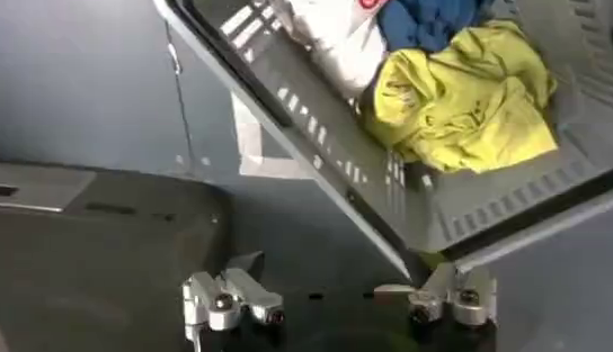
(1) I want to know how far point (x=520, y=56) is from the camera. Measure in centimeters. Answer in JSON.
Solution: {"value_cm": 41.1}
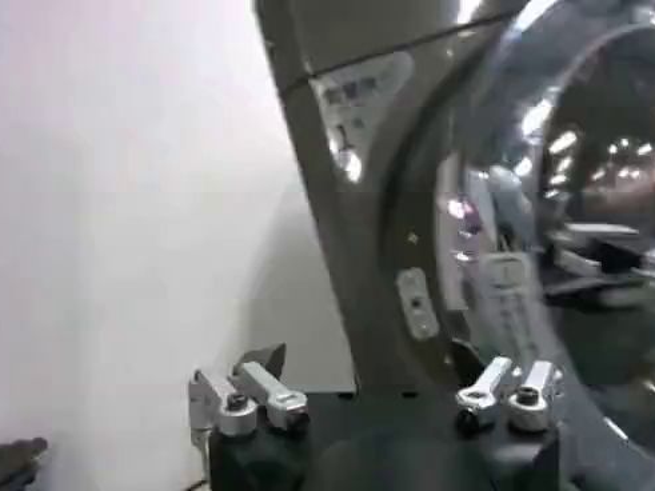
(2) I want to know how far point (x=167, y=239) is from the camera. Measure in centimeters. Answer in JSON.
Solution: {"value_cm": 131.0}
